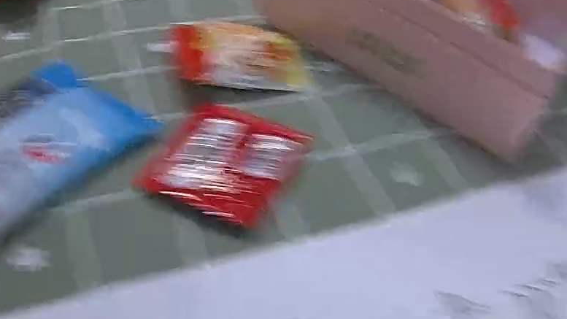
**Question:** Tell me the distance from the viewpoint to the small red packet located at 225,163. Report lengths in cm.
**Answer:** 28.2 cm.

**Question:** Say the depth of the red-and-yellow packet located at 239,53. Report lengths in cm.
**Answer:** 32.9 cm.

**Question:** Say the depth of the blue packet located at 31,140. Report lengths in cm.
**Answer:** 26.9 cm.

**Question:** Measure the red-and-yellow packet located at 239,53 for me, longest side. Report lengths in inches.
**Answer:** 3.3 in.

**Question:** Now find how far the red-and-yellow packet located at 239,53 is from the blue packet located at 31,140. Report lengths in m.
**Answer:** 0.138 m.

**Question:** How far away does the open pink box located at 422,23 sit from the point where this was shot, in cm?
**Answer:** 30.4 cm.

